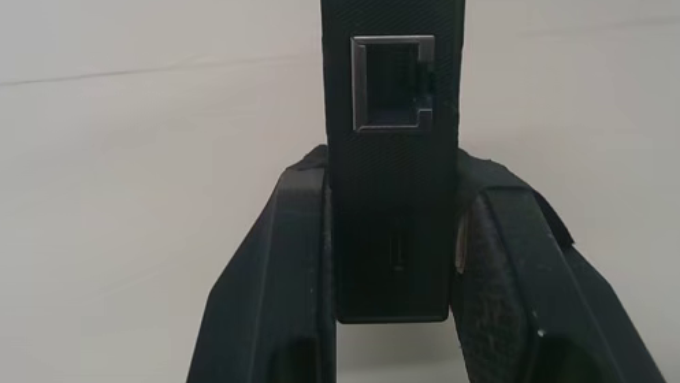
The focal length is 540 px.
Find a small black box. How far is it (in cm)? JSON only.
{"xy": [393, 8], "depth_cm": 7.7}
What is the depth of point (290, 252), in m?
0.067
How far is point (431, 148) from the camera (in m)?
0.081
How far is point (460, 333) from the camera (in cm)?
8.0
